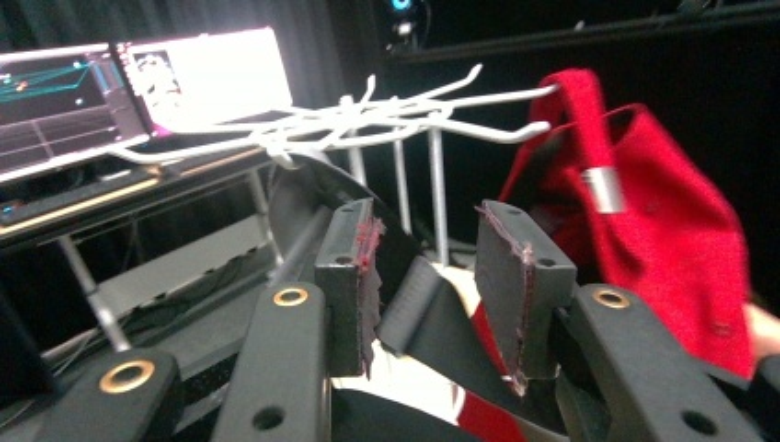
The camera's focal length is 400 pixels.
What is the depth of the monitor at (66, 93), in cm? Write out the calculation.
Physical size ~ 36.9 cm
Edges: (62, 49), (74, 163)
Apparent size = sqrt((74 - 62)**2 + (163 - 49)**2) = 115 px
Depth = focal length * physical size / apparent size = 400 * 36.9 / 115 = 128.3 cm
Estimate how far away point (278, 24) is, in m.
2.291
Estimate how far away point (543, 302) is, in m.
0.077
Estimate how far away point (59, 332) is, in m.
1.800
